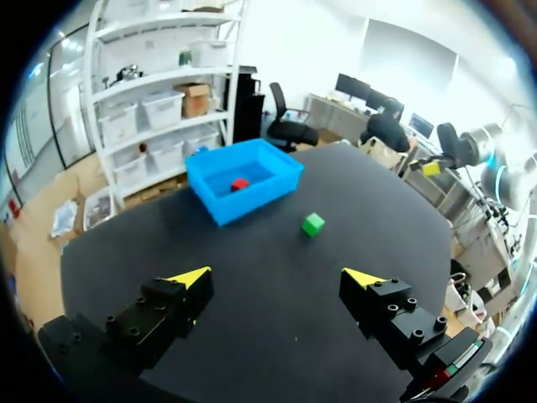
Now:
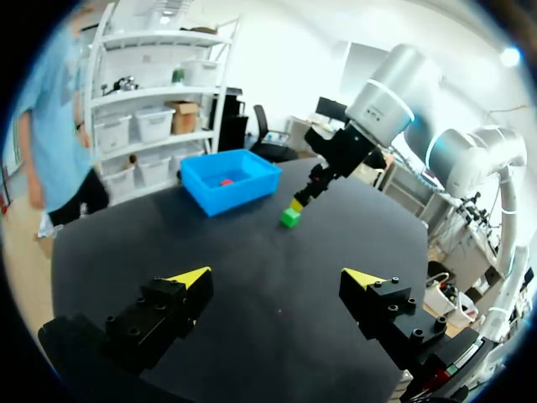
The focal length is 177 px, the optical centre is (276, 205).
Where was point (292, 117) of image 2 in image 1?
[311, 95]
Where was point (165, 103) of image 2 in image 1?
[174, 87]
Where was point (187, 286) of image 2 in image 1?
on the gripper
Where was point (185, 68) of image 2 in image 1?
[191, 49]
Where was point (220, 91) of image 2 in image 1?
[232, 70]
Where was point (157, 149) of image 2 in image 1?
[168, 135]
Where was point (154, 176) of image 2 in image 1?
[168, 162]
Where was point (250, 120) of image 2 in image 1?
[267, 98]
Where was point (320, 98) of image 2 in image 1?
[340, 75]
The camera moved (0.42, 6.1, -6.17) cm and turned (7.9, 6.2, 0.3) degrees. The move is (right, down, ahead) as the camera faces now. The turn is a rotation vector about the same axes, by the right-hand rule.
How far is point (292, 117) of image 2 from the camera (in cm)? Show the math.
Match in image 1: (311, 95)
Lens distortion: too large to triangulate
Depth by eye ≈ 265.1 cm
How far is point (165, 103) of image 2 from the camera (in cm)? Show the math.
Match in image 1: (174, 87)
Lens distortion: too large to triangulate
Depth by eye ≈ 119.6 cm
